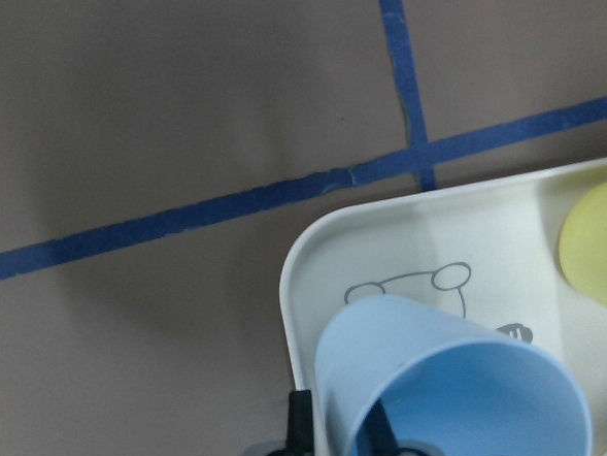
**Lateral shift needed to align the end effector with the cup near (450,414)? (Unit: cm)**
4.7 right

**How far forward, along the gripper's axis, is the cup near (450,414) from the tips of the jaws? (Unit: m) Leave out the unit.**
0.026

